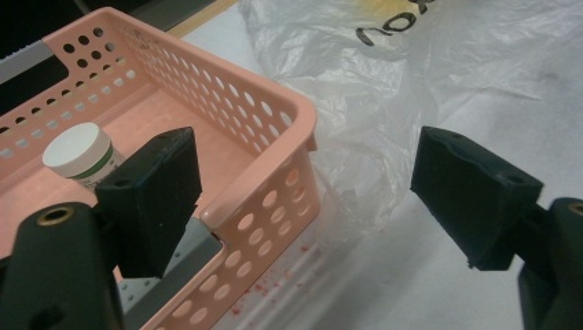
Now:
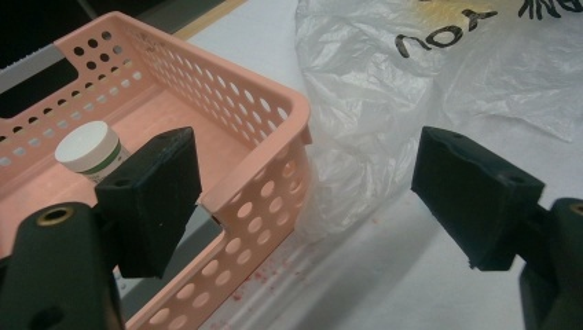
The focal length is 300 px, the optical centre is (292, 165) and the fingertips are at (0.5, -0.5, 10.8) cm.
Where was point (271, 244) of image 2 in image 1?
[272, 254]
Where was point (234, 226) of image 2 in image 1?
[234, 239]
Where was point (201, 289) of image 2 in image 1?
[199, 305]
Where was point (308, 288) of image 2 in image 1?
[311, 301]
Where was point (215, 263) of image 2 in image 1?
[214, 278]
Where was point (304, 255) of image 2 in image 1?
[306, 265]
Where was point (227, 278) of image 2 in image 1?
[226, 292]
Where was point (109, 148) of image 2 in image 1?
[100, 151]
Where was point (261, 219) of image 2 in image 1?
[263, 230]
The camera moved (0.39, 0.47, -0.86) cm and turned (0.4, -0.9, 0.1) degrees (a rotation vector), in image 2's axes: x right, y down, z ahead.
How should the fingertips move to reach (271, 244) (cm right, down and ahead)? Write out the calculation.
In image 1: (272, 254)
Lens distortion: small
Without the rotation = (272, 254) rotated by (-0.4, 0.9, -0.1) degrees = (277, 256)
Disparity in y = 256 - 244 = 12 px
Pixels from centre = 256 - 165 = 91 px
Depth = (focal length * move down - pixels from centre * move ahead) / disparity = (300 * 0.47 - 91 * (-0.86)) / 12 = (141 - (-78.26)) / 12 = 219.26 / 12 = 18.3 cm
Right of the camera = (x - centre x) * depth / focal length = (271 - 292) * 18.3 / 300 = -1.3 cm
Down from the camera = (y - centre y) * depth / focal length = (244 - 165) * 18.3 / 300 = 4.8 cm
Offset = (right, down, depth) - fingertips = (-1.3, 4.8, 18.3) - (0.5, -0.5, 10.8) = (-1.8, 5.3, 7.5) cm
Between the fingers? no
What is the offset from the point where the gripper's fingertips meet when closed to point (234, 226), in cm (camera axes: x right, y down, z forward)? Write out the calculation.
In image 1: (234, 239)
Lens distortion: small
Without the rotation = (234, 239) rotated by (-0.4, 0.9, -0.1) degrees = (239, 241)
Disparity in y = 241 - 226 = 15 px
Pixels from centre = 241 - 165 = 76 px
Depth = (focal length * move down - pixels from centre * move ahead) / disparity = (300 * 0.47 - 76 * (-0.86)) / 15 = (141 - (-65.36)) / 15 = 206.36 / 15 = 13.8 cm
Right of the camera = (x - centre x) * depth / focal length = (234 - 292) * 13.8 / 300 = -2.7 cm
Down from the camera = (y - centre y) * depth / focal length = (226 - 165) * 13.8 / 300 = 2.8 cm
Offset = (right, down, depth) - fingertips = (-2.7, 2.8, 13.8) - (0.5, -0.5, 10.8) = (-3.2, 3.3, 3.0) cm
Between the fingers? no
